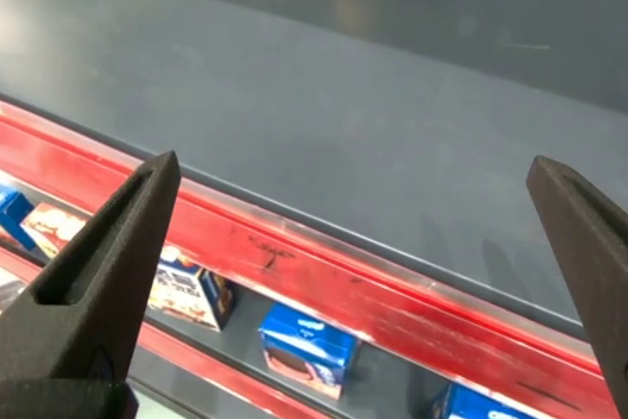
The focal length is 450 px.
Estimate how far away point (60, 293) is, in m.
0.080
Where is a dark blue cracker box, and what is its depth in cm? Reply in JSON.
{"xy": [309, 349], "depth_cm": 42.5}
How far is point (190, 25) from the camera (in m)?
0.300
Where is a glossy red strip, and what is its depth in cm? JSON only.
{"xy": [402, 314], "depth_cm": 21.8}
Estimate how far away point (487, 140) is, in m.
0.252
